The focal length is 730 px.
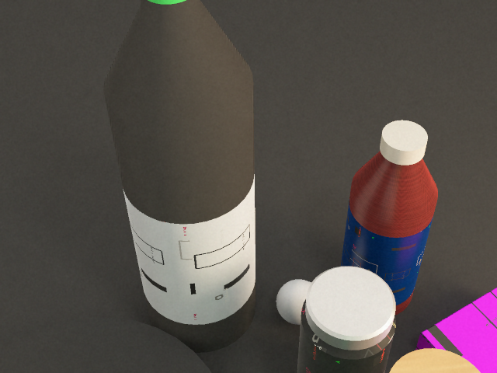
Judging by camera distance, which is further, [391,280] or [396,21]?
[396,21]

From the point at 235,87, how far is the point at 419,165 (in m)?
0.154

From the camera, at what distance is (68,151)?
0.728 meters

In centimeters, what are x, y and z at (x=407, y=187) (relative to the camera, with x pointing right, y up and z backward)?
(10.7, -0.1, -49.6)

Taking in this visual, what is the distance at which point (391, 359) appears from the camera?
56.6cm

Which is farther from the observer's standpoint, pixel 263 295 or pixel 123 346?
pixel 263 295

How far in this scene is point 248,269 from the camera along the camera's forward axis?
1.745 ft

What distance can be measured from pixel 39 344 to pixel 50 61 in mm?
382

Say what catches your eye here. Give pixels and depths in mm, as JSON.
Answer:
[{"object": "jar", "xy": [346, 322], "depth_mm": 456}]

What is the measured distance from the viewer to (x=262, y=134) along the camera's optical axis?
742 mm

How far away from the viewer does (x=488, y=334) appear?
1.797 feet

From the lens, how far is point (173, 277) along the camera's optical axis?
19.78 inches

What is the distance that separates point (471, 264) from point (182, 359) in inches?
10.23

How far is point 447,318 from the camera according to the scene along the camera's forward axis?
55.8cm

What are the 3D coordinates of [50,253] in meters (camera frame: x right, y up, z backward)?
(-0.173, -0.059, -0.641)

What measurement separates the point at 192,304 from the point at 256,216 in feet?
0.530

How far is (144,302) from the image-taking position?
60.5 centimetres

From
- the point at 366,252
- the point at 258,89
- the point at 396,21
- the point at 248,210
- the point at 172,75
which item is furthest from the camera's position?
the point at 396,21
